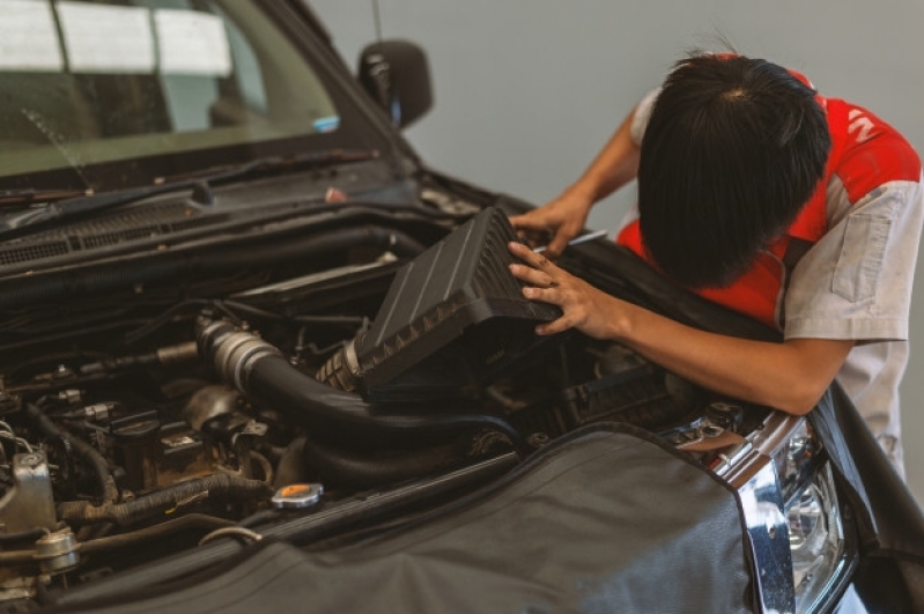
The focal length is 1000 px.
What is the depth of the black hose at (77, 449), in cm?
123.4
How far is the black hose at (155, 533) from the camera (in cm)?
110.1
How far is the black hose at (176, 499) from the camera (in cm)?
115.1
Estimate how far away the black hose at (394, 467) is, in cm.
121.8
